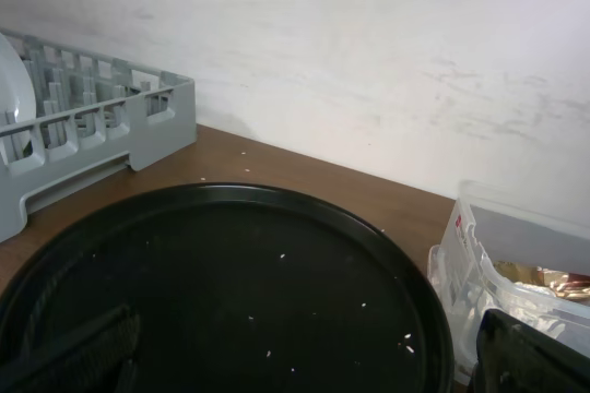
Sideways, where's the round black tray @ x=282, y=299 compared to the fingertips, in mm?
24 mm left
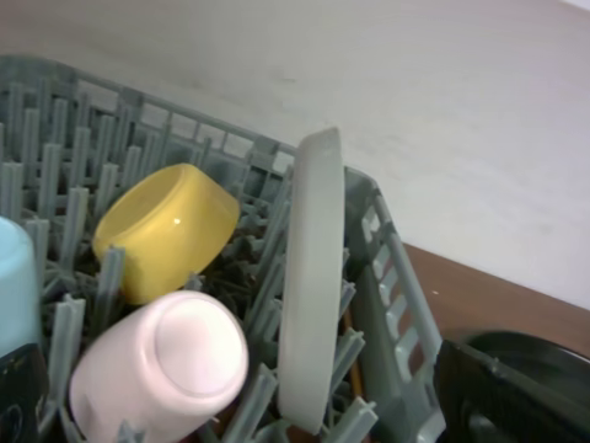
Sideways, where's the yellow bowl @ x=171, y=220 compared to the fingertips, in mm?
48 mm left
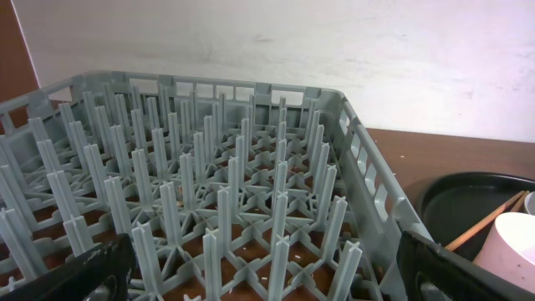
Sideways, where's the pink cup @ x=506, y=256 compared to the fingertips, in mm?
193 mm right
